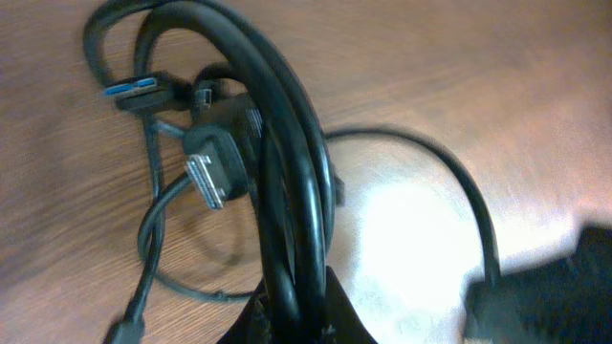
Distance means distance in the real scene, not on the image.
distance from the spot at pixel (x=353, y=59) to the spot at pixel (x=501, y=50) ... 226 millimetres
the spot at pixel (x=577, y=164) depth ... 441 millimetres
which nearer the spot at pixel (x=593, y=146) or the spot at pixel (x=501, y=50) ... The spot at pixel (x=501, y=50)
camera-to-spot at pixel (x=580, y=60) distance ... 463 millimetres
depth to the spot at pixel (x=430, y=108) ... 317 millimetres
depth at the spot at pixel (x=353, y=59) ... 278 millimetres
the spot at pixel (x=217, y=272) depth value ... 216 millimetres
